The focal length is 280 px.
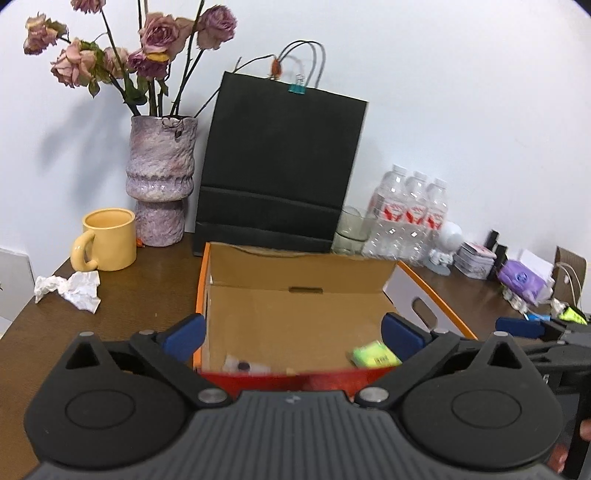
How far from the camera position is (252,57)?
0.44 m

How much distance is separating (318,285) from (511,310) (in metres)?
0.53

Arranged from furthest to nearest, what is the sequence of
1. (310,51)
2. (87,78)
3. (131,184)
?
(310,51)
(131,184)
(87,78)

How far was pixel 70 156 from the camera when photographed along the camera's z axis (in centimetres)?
45.9

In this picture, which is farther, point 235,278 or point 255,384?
point 235,278

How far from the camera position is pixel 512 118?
0.55 meters

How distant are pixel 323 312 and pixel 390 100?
46.6 centimetres

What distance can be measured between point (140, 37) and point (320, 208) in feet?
1.32

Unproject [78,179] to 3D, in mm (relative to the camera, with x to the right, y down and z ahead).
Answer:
(-506, -159, 486)

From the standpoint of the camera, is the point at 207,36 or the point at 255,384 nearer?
the point at 255,384

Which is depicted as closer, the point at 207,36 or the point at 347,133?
the point at 207,36

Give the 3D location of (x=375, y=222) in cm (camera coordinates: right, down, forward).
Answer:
(17.9, -5.6, 58.5)

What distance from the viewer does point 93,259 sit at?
0.35 meters

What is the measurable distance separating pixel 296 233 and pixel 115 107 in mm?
475

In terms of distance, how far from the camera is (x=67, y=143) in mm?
445

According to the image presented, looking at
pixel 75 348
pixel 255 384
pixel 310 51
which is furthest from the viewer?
pixel 310 51

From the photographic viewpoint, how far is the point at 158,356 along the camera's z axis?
75mm

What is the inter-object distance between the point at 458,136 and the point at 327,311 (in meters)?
0.55

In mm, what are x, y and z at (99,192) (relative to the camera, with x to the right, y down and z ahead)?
(-444, -126, 508)

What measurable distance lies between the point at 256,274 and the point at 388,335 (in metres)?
0.31

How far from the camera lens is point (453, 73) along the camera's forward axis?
490 millimetres

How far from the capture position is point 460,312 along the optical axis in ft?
1.58

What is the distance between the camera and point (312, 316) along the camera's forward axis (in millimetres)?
395
